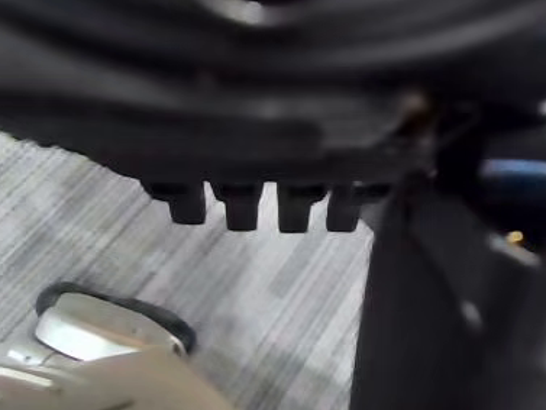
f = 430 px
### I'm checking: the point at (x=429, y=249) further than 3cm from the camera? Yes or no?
yes

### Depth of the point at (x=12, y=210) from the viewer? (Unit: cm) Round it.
55cm

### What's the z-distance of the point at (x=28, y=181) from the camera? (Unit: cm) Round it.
56cm

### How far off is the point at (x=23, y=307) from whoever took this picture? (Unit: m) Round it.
0.53m

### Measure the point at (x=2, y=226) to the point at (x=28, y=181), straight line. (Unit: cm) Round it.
6cm

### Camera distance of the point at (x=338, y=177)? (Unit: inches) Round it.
3in

